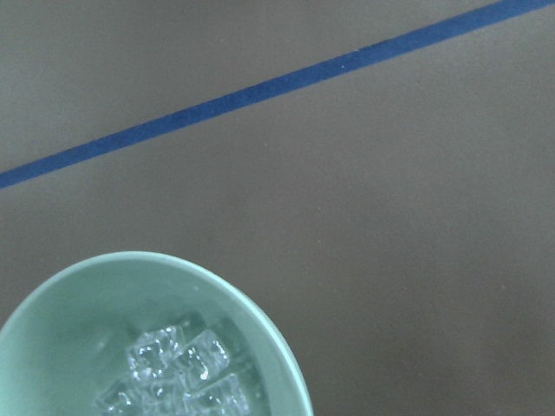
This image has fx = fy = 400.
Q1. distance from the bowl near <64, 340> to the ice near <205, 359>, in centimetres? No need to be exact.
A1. 6

